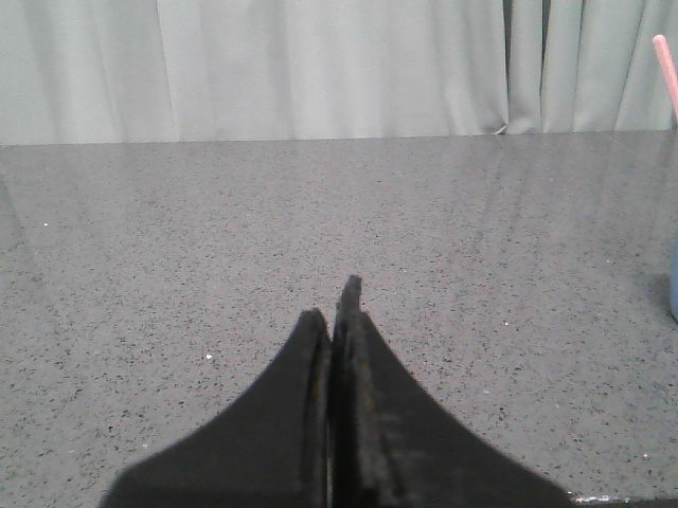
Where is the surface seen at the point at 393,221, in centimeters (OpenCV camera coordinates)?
(5.9, -1.0, 57.1)

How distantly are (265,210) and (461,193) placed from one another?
9.44 inches

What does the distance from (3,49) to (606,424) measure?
0.876 meters

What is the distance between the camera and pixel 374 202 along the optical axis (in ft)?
2.025

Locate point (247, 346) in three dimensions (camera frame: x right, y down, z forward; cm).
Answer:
(-6.9, 8.7, 38.8)

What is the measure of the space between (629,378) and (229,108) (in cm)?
65.3

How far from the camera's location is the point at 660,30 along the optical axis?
788 mm

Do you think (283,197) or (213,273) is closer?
(213,273)

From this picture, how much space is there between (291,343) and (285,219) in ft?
1.577

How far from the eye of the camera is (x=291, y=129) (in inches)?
32.97

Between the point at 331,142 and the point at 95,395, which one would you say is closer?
the point at 95,395

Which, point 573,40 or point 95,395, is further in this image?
point 573,40

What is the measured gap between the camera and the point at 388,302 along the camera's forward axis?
43.5 centimetres

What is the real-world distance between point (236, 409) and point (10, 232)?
0.591m

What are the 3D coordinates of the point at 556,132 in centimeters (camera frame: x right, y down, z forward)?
(35.1, -15.8, 84.7)

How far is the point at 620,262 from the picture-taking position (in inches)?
19.15

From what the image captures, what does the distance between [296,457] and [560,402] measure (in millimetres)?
320

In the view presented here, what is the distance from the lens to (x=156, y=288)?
1.505 feet

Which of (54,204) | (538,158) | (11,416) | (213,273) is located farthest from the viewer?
(538,158)

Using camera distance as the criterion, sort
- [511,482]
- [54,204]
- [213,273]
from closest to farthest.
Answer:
[511,482] → [213,273] → [54,204]

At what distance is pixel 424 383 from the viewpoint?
1.149 feet

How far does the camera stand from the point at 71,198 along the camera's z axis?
0.639 m

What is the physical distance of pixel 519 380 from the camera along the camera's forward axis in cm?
35.2
